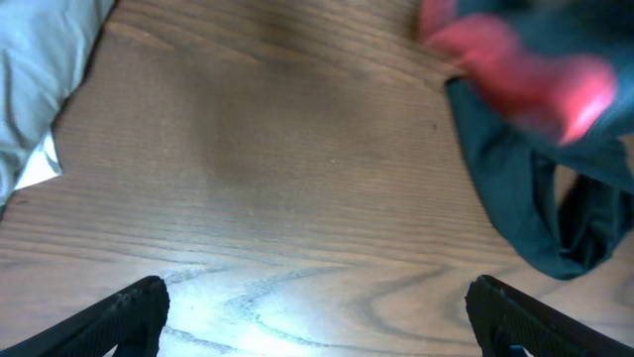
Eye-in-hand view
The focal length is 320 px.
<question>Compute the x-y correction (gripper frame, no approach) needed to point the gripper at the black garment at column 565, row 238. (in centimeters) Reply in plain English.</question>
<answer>To center the black garment at column 565, row 238 on the tool axis, the gripper moves 28 centimeters right and 14 centimeters down.</answer>
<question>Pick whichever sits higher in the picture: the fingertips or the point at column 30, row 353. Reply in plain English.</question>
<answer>The fingertips are higher in the picture.</answer>
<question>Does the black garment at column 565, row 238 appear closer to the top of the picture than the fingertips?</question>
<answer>Yes.</answer>
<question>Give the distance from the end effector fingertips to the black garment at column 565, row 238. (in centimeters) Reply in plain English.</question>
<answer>Straight-line range from the fingertips to the black garment at column 565, row 238: 38 centimeters.</answer>
